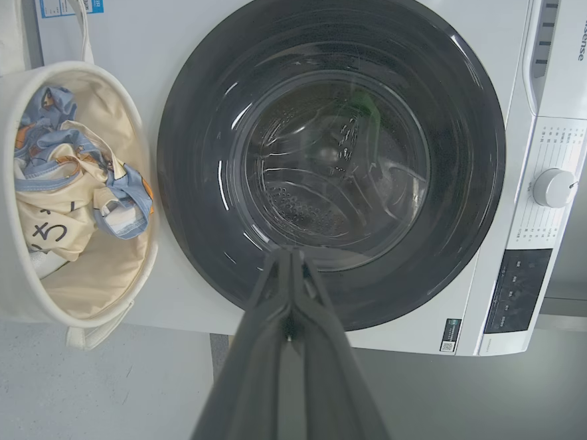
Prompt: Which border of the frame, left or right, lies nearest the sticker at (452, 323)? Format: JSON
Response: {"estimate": "right"}

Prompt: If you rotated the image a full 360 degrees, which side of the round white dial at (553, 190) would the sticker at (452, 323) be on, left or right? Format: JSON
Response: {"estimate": "left"}

